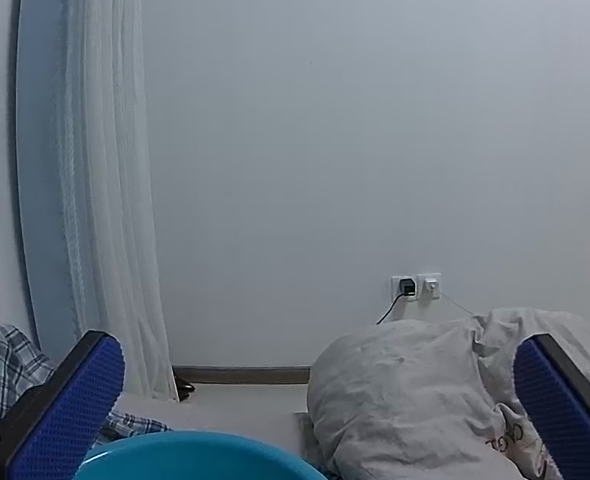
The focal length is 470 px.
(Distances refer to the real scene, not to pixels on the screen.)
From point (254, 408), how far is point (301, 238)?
59.7 centimetres

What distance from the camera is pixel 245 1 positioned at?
1349mm

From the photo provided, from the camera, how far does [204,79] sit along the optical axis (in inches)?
55.53

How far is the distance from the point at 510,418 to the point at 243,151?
1172 millimetres

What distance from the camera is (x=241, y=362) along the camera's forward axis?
5.381 ft

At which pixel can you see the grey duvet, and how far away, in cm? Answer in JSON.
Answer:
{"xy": [469, 453], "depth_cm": 43.3}

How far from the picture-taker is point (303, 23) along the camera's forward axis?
1.362m

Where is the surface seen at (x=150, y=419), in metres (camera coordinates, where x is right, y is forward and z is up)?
(-0.230, 0.678, -0.288)

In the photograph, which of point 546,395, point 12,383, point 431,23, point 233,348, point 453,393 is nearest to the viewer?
point 546,395

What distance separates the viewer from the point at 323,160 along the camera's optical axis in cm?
146.2

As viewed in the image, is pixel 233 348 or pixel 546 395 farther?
pixel 233 348

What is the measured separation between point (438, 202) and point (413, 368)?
1032mm

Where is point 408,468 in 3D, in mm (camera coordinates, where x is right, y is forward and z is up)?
(115, 437, -241)

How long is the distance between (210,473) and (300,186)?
108.0cm

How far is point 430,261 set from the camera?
5.027 ft

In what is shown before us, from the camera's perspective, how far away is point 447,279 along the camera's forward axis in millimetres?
1547

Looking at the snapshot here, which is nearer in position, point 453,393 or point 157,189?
point 453,393

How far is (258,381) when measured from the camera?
163.9 cm
